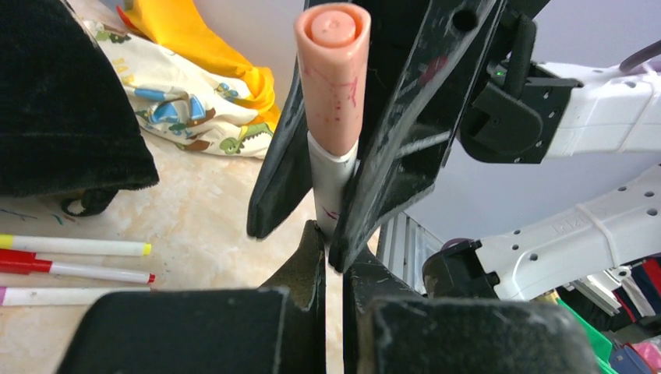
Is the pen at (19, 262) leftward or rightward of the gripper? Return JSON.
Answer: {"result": "left"}
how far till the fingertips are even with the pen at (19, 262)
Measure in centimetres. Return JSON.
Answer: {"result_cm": 2.7}
